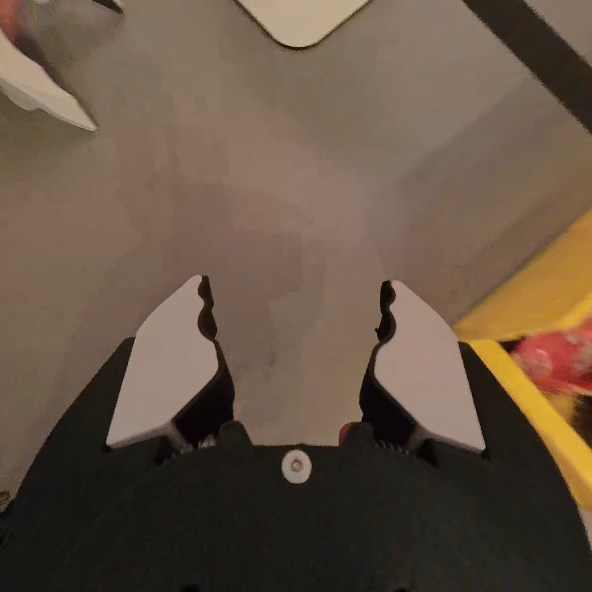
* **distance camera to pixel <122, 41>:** 23 centimeters
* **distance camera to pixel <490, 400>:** 7 centimeters
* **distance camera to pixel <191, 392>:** 7 centimeters
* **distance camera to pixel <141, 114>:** 22 centimeters
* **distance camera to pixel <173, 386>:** 7 centimeters
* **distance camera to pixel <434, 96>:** 23 centimeters
